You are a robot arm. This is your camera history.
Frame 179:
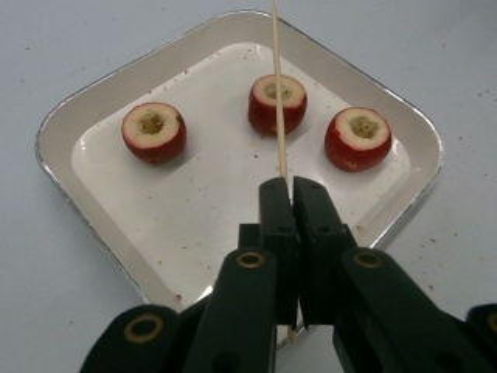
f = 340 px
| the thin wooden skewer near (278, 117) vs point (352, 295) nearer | point (352, 295) |
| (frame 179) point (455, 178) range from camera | 169mm |
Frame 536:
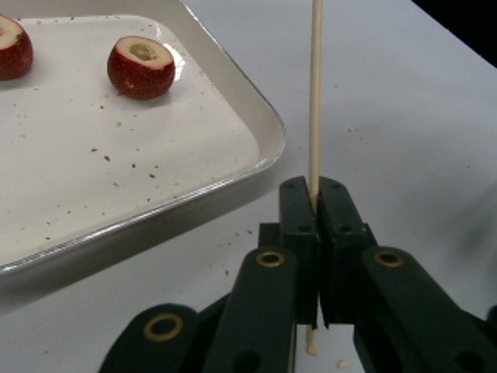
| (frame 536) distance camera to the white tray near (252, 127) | 183mm |
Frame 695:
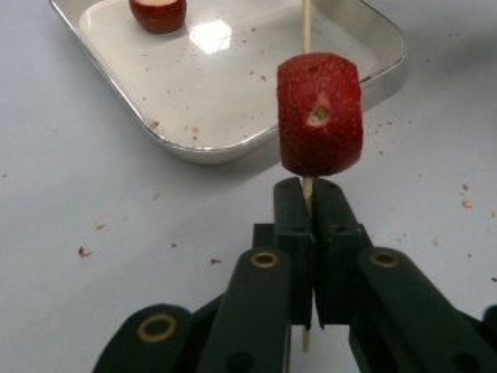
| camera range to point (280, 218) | 81mm |
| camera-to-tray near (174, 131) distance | 153mm |
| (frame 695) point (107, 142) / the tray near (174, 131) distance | 29mm |
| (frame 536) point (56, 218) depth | 130mm |
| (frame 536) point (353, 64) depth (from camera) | 265mm |
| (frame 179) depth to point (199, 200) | 157mm |
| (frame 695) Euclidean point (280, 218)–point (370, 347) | 33mm |
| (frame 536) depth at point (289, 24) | 274mm |
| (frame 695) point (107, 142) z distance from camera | 151mm |
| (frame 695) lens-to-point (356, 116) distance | 76mm |
